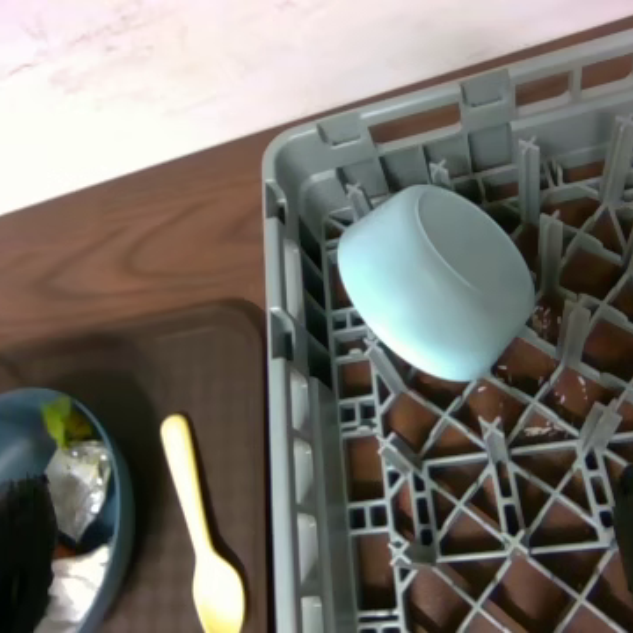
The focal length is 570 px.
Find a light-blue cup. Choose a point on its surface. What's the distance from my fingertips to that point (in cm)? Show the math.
Where the fingertips would meet: at (322, 523), depth ≈ 9.5 cm
Light-blue cup: at (436, 278), depth ≈ 30.2 cm
Ahead = object depth - fingertip depth = 30.2 - 9.5 = 20.7 cm
Right of the fingertips ≈ 6.0 cm
Down from the fingertips ≈ -5.3 cm
Distance = √(ahead² + right² + down²) = √(20.7² + 6.0² + (-5.3)²) = 22.2 cm
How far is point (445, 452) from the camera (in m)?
0.35
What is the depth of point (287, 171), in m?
0.39
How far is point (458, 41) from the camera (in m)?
0.46
